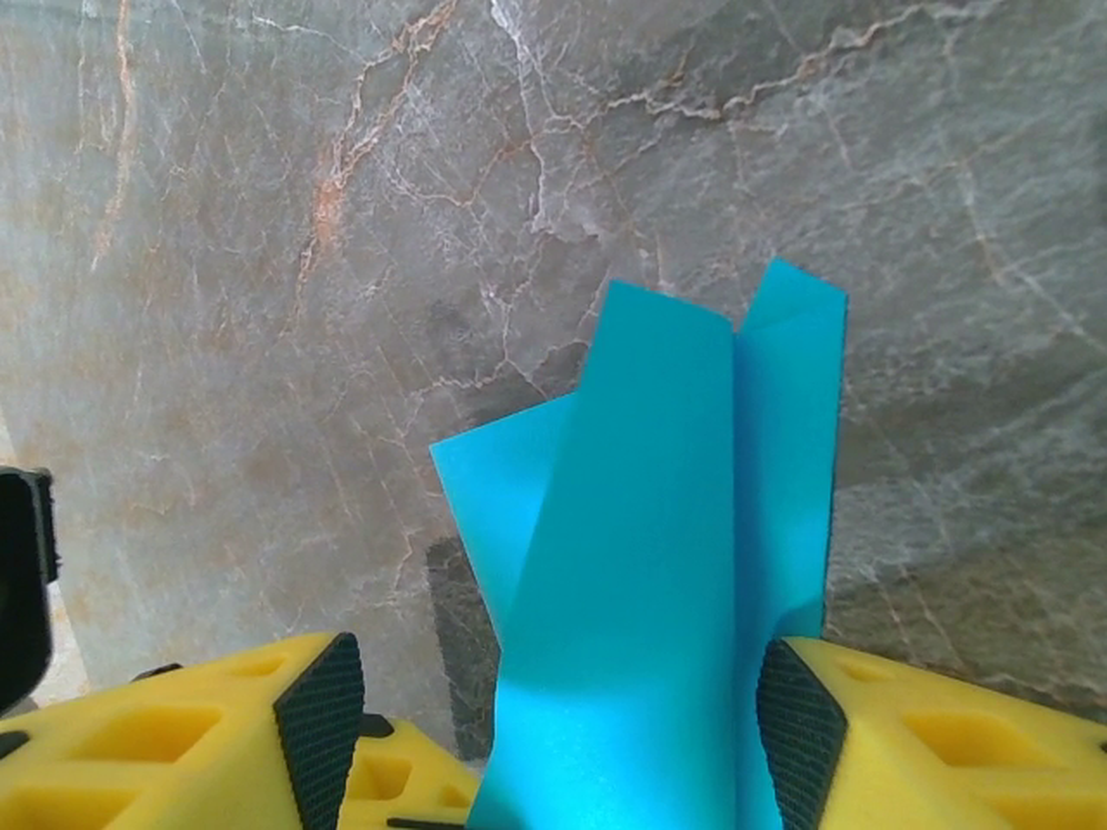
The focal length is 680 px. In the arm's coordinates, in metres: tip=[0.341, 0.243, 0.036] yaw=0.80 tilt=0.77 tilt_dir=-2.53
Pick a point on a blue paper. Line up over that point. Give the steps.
Blue paper: pixel (644, 514)
Where the gripper would land: (566, 661)
Gap right in the image ≈ 0.009 m
Gap up in the image ≈ 0.024 m
Image right, in the arm's axes = (cos(yaw), sin(yaw)) = (cos(0.80), sin(0.80)) = (0.697, 0.717)
Image up, in the arm's axes = (-sin(yaw), cos(yaw)) = (-0.717, 0.697)
Move = gap right · image right + gap up · image up = 0.009 · (0.697, 0.717) + 0.024 · (-0.717, 0.697) = (-0.011, 0.023) m
Target = tip + move = (0.341, 0.243) + (-0.011, 0.023) = (0.330, 0.266) m
Distance to move = √((-0.011)² + 0.023²) = 0.025 m
Lined up already (within 0.02 m)? 0.025 ≥ 0.02, so no
